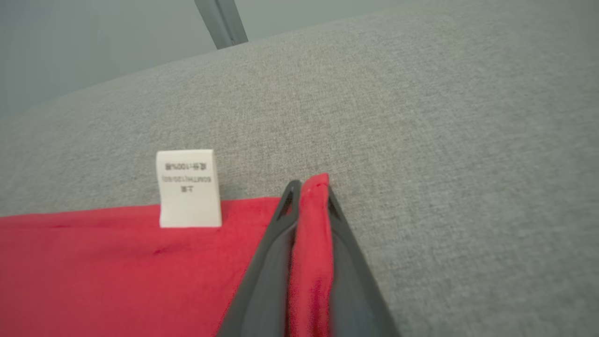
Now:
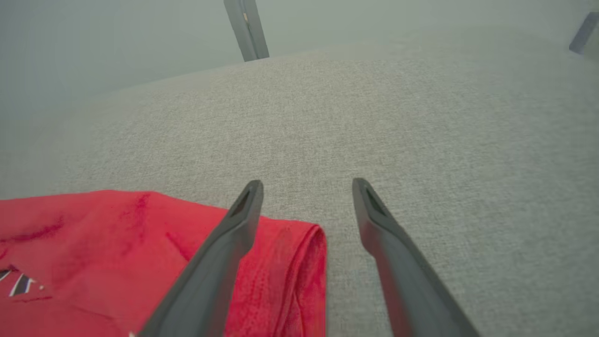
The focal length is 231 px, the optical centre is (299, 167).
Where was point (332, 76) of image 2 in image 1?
[352, 80]
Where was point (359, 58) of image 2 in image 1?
[391, 42]
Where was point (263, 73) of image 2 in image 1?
[231, 75]
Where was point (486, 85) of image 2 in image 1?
out of view
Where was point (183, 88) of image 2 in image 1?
[104, 107]
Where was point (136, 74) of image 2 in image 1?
[81, 71]
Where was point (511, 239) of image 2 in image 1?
out of view
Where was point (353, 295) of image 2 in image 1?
out of view
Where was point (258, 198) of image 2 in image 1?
moved
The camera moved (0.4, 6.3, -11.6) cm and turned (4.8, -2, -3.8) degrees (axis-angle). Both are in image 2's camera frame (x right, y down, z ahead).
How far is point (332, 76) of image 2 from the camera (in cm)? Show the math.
Match in image 1: (352, 80)
Lens distortion: small
Without the rotation = (352, 80) rotated by (-4.8, 2, 3.8) degrees = (364, 105)
Parallax in x = 364 - 332 = 32 px
Pixels from centre = 364 - 299 = 65 px
Depth = (focal length · move right - pixels from centre · move ahead) / parallax = (231 · 0.4 - 65 · (-11.6)) / 32 = (92.4 - (-754)) / 32 = 846.4 / 32 = 26.4 cm
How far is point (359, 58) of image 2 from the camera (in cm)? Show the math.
Match in image 1: (391, 42)
Lens distortion: small
Without the rotation = (391, 42) rotated by (-4.8, 2, 3.8) degrees = (404, 71)
Parallax in x = 404 - 359 = 45 px
Pixels from centre = 404 - 299 = 105 px
Depth = (focal length · move right - pixels from centre · move ahead) / parallax = (231 · 0.4 - 105 · (-11.6)) / 45 = (92.4 - (-1218)) / 45 = 1310.4 / 45 = 29.1 cm
